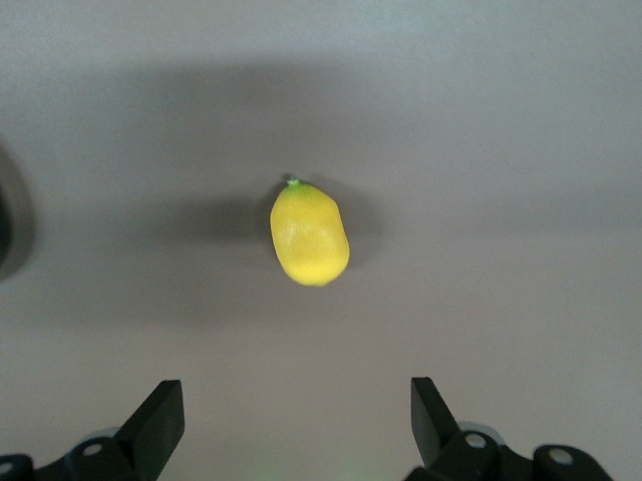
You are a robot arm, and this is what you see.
**How much up or down, in gripper terms, separates the jaws' aim from the yellow fruit @ (x=308, y=234)?**
Up 2.0 inches

**How far forward along the gripper's pointing direction does the yellow fruit @ (x=308, y=234) sit relative to the gripper's fingertips?**
About 5.4 inches

